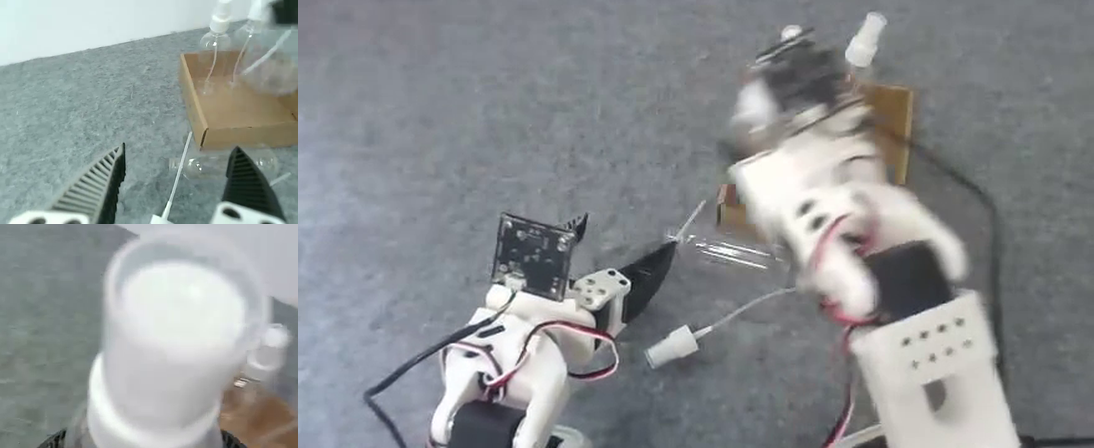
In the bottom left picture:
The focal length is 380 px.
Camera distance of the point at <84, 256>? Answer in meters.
0.490 meters
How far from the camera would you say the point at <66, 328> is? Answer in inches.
15.6 inches
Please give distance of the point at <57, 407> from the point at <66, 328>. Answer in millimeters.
95 millimeters
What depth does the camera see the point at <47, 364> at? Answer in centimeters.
36.1 centimeters
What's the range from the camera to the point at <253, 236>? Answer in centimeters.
50.5 centimeters
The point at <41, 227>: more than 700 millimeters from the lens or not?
No
